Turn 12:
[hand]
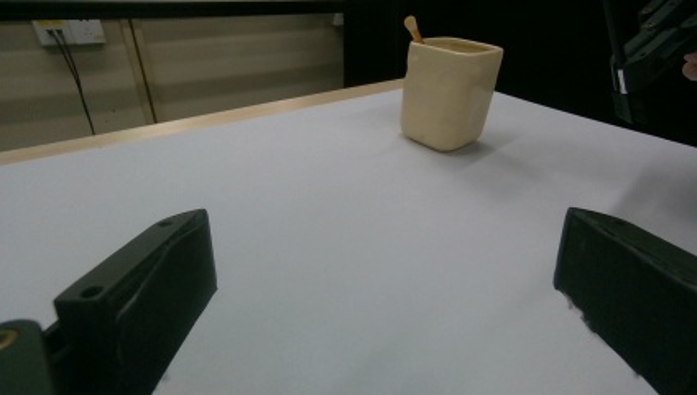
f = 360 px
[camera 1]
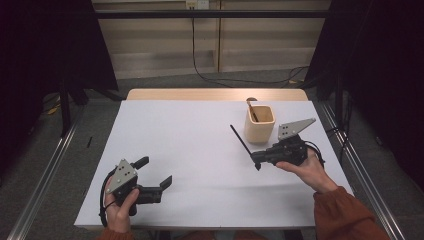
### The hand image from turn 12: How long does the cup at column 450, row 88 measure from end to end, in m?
0.139 meters.

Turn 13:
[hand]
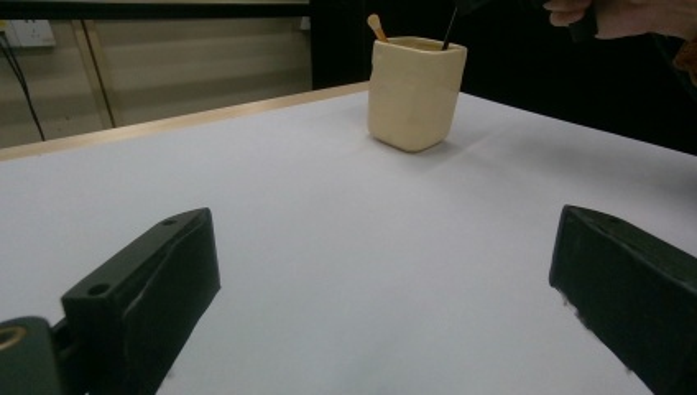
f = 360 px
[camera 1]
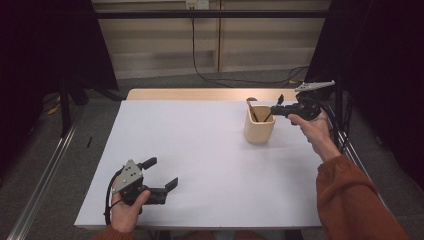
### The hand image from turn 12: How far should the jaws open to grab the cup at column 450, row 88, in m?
0.097 meters.

